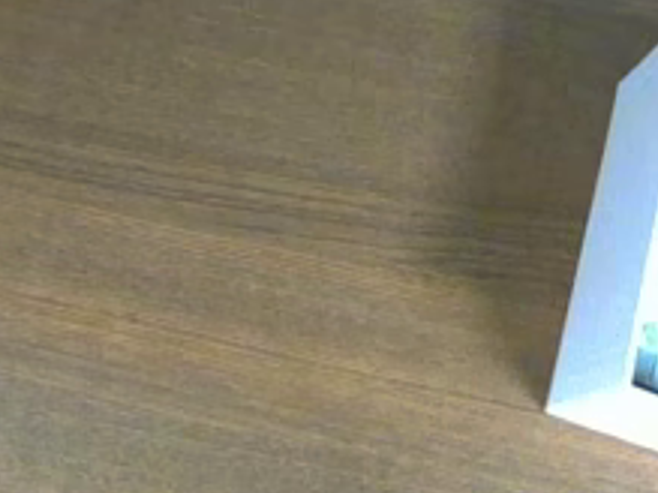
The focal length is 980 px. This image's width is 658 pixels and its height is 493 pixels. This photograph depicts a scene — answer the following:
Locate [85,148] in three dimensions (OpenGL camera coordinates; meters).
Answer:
(-0.131, 0.053, -0.511)

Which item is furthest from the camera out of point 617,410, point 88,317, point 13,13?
point 13,13

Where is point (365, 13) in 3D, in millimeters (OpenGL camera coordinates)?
(18, 132, -556)

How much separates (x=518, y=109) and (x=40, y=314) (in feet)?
0.916

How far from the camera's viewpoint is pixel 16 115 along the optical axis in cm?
51.1

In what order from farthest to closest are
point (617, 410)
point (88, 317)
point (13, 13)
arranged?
point (13, 13), point (88, 317), point (617, 410)

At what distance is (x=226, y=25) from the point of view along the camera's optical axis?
0.542 meters

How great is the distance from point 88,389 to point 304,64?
21.2cm

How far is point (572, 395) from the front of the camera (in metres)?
0.477

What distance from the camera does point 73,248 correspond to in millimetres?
495

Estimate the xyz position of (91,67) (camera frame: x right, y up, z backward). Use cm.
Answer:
(-13.2, 9.9, -52.4)

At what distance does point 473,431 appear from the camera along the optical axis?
49.7 cm

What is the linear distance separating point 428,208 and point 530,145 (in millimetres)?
68

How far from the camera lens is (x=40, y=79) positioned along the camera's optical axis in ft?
1.701

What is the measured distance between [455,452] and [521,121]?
182 mm

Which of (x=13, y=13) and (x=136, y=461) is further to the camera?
(x=13, y=13)

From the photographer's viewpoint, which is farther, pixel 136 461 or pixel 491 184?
pixel 491 184

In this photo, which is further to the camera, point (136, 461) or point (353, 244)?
point (353, 244)

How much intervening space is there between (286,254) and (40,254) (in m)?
0.128

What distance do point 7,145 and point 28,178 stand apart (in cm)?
2.3

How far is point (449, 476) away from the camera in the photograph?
0.489 metres

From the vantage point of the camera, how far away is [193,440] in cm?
47.7

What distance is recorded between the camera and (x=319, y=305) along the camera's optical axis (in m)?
0.504
